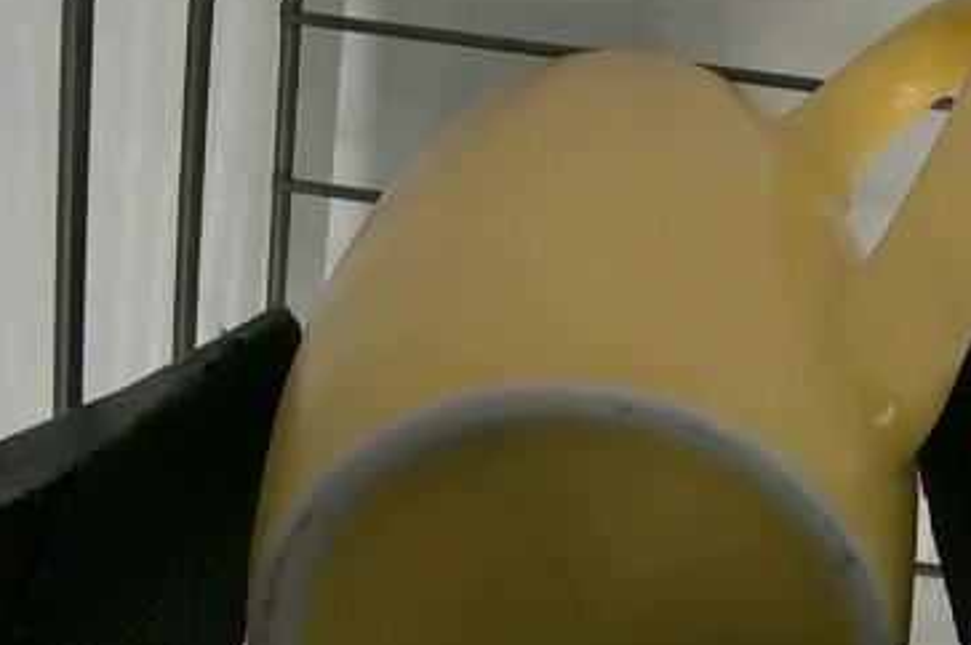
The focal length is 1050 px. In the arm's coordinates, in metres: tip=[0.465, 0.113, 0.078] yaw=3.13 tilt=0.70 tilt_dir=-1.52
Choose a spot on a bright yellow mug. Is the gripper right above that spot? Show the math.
Bright yellow mug: at (585, 542)
Going straight down, the gripper lands at: (592, 329)
Gap right in the image: about 0.004 m
Gap up in the image: about 0.000 m
Image right, in the arm's axes = (cos(yaw), sin(yaw)) = (cos(3.13), sin(3.13)) = (-1.000, 0.012)
Image up, in the arm's axes = (-sin(yaw), cos(yaw)) = (-0.012, -1.000)
Move = gap right * image right + gap up * image up = 0.004 * (-1.000, 0.012) + 0.000 * (-0.012, -1.000) = (-0.004, 0.000) m
Goal = tip + move = (0.465, 0.113) + (-0.004, 0.000) = (0.461, 0.113) m
Length of the move = sqrt((-0.004)^2 + 0.000^2) = 0.004 m
Lined up (within 0.02 m)? 0.004 < 0.02, so yes
